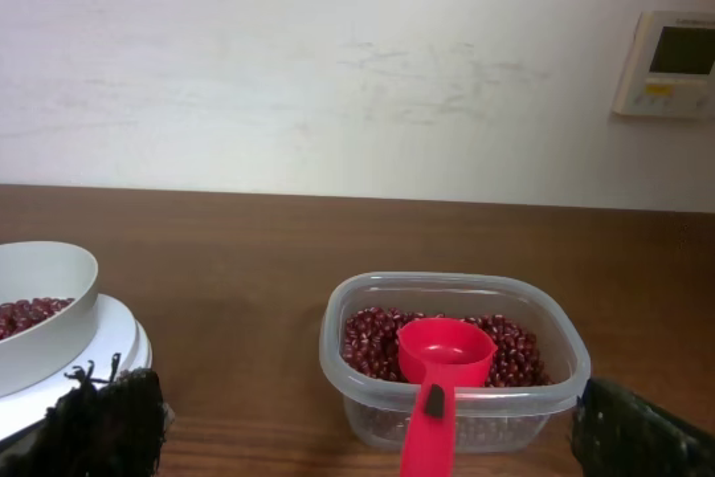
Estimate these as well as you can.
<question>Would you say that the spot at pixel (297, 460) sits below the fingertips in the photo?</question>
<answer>Yes.</answer>
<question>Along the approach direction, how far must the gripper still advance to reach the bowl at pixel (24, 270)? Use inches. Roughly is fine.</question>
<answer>7 in.</answer>
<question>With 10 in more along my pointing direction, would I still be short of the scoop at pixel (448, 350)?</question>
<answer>No.</answer>
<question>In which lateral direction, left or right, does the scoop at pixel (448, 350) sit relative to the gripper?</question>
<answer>Right.</answer>
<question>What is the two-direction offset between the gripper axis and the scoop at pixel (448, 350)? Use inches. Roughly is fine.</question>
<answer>2 in to the right and 4 in down.</answer>
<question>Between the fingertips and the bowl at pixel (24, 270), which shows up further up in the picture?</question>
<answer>The bowl at pixel (24, 270).</answer>
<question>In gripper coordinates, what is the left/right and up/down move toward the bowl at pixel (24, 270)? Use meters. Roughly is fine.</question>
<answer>0.25 m to the left and 0.07 m down.</answer>
